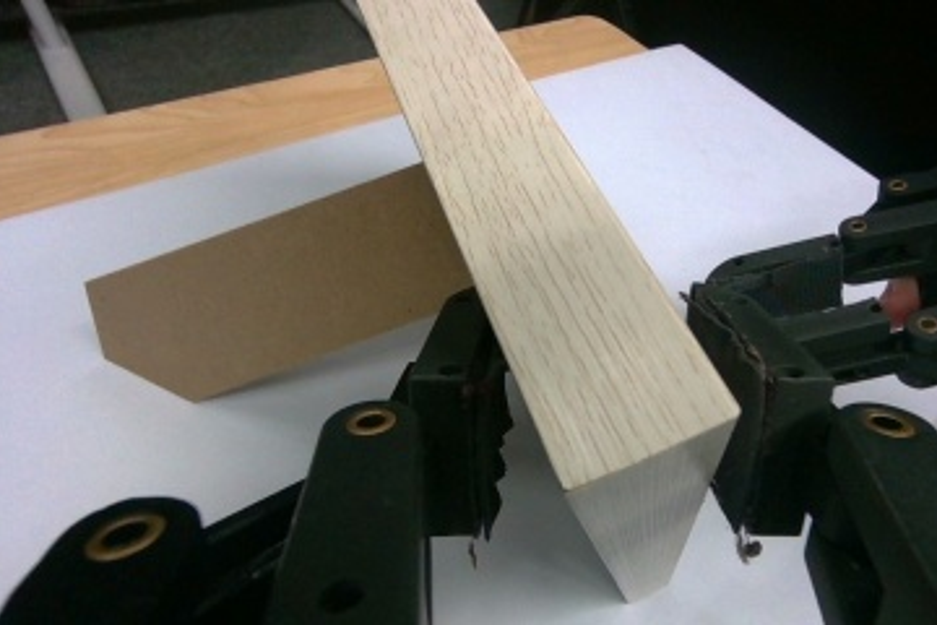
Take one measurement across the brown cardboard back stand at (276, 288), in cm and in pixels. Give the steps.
Real span ≈ 5.7 cm
Opposite edges: (254, 224), (303, 362)
Span in pixels = √((303 - 254)² + (362 - 224)²) = 146 px
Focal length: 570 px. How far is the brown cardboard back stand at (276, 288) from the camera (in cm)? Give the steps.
Distance = focal length · real span / span in pixels = 570 · 5.7 / 146 = 22.3 cm
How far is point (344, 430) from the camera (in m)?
0.069
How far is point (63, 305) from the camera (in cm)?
25.7
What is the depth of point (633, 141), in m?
0.419
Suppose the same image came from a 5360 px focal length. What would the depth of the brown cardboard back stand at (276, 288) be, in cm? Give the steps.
Distance = focal length · real span / span in pixels = 5360 · 5.7 / 146 = 209.3 cm
